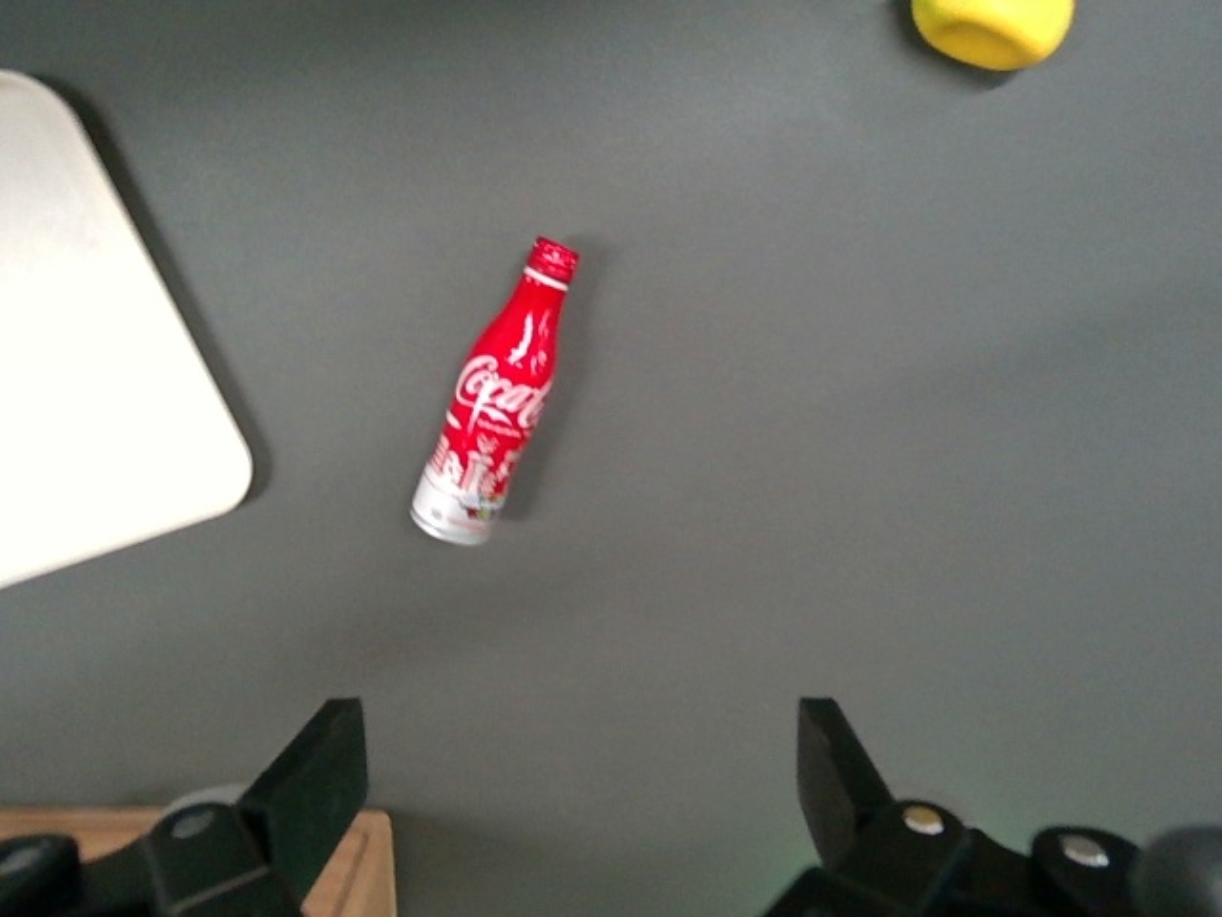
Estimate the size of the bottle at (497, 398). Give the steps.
True size: about 18.7 cm
Edges: (443, 540), (558, 242)
Apparent size = sqrt((558 - 443)^2 + (540 - 242)^2) = 319 px
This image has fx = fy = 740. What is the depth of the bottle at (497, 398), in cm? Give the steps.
Depth = focal length * true size / apparent size = 740 * 18.7 / 319 = 43.4 cm
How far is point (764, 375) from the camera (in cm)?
47.6
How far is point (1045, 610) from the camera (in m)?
0.543
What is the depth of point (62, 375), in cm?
44.9
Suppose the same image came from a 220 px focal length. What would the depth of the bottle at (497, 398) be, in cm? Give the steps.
Depth = focal length * true size / apparent size = 220 * 18.7 / 319 = 12.9 cm
